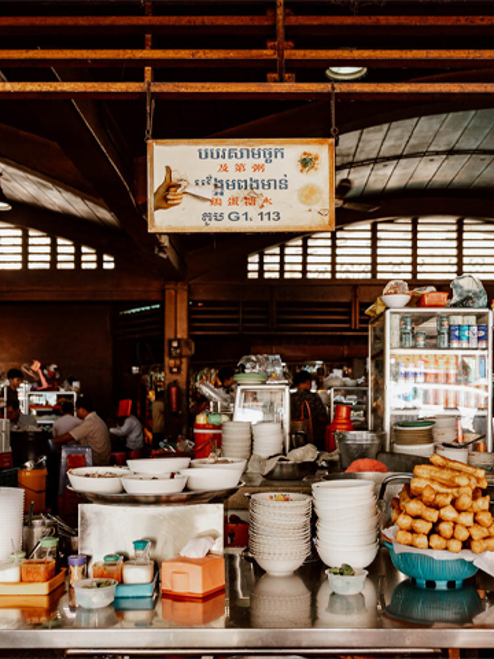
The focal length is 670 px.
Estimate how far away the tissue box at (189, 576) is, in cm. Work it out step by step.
Edges: (160, 576), (225, 576)
True span: about 22.3 cm
Apparent span = 225 - 160 = 65 px
Depth = focal length * true span / apparent span = 670 * 22.3 / 65 = 229.9 cm
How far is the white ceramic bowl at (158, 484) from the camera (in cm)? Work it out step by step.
Edges: (122, 484), (186, 482)
True span: about 23.5 cm
Apparent span = sqrt((186 - 122)^2 + (484 - 482)^2) = 64 px
Depth = focal length * true span / apparent span = 670 * 23.5 / 64 = 246.0 cm
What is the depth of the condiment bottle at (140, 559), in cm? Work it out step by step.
Edges: (138, 539), (138, 584)
True span: about 15.5 cm
Apparent span = 584 - 539 = 45 px
Depth = focal length * true span / apparent span = 670 * 15.5 / 45 = 230.8 cm
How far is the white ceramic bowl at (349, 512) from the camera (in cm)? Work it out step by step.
Edges: (315, 512), (377, 510)
True span: about 23.0 cm
Apparent span = sqrt((377 - 315)^2 + (512 - 510)^2) = 62 px
Depth = focal length * true span / apparent span = 670 * 23.0 / 62 = 248.5 cm
